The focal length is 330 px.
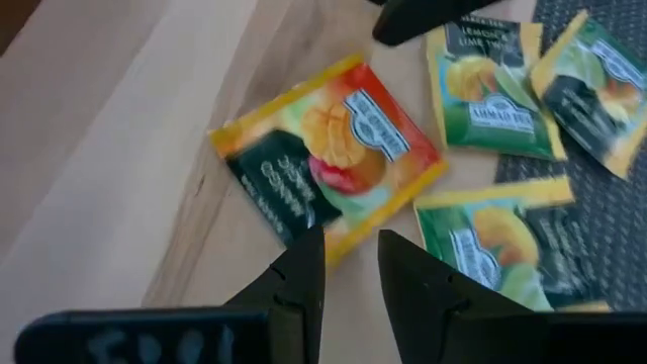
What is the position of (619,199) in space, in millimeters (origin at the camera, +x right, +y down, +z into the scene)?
(141, 7, 156)

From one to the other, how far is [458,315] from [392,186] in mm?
79

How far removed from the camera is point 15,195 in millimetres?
108

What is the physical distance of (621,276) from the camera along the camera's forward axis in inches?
5.72

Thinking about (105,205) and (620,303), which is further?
(620,303)

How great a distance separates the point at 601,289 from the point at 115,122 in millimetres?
210

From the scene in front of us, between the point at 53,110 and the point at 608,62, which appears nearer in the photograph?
the point at 53,110

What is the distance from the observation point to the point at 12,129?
113mm

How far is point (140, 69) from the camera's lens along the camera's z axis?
128mm

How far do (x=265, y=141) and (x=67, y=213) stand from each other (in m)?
0.072

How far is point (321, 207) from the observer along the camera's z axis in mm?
124

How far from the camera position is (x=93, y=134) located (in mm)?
118

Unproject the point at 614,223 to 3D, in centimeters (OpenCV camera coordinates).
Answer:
(13.5, 1.8, 15.2)

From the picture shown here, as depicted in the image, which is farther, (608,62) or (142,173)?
(608,62)

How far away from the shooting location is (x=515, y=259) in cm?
13.3

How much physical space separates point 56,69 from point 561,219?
0.705 ft

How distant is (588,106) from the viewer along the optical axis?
0.536 feet

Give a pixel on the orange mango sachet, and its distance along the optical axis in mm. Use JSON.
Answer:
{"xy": [330, 161], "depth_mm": 129}
